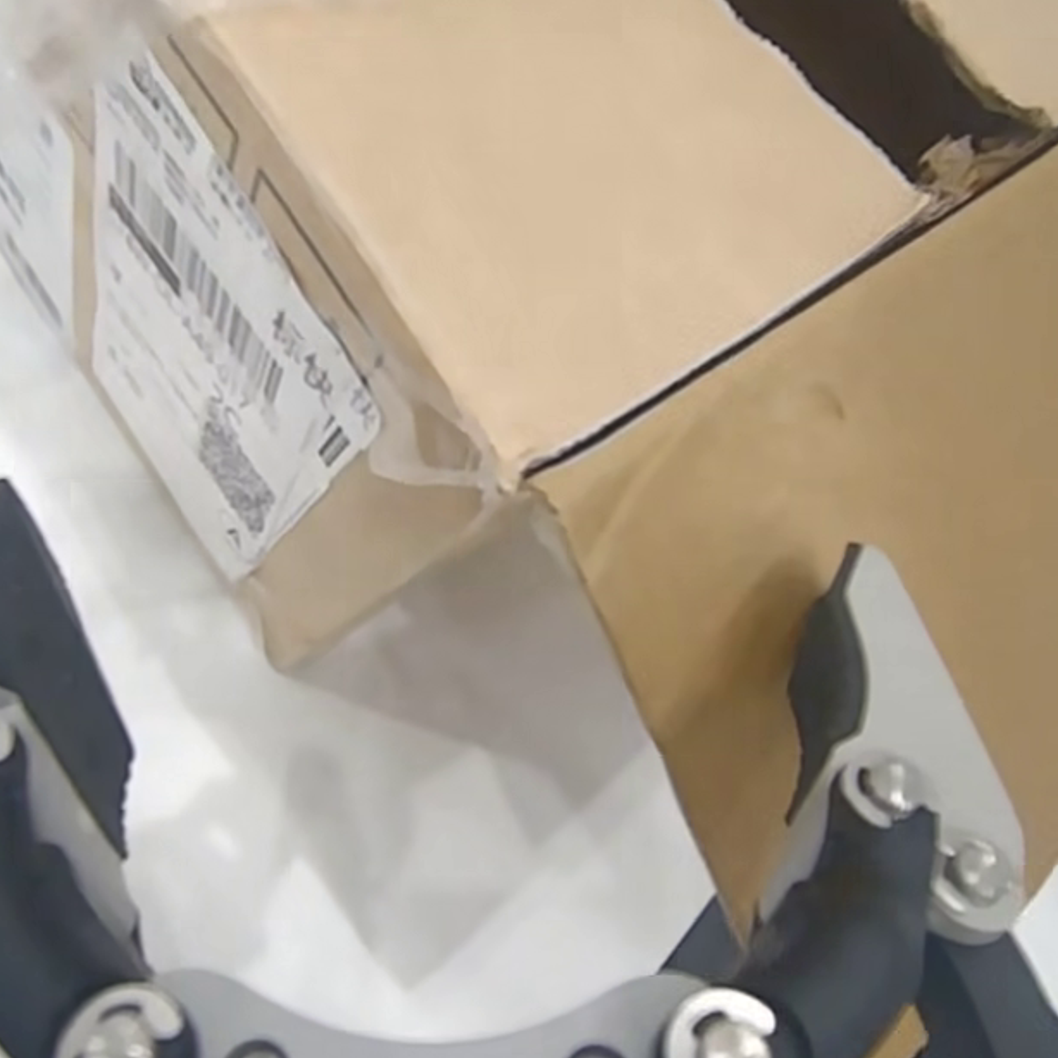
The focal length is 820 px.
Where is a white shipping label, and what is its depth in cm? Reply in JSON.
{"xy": [243, 402], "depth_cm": 15.7}
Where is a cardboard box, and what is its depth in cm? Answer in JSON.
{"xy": [734, 193], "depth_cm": 13.7}
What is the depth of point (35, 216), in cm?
20.4
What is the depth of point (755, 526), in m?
0.119
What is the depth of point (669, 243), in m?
0.127
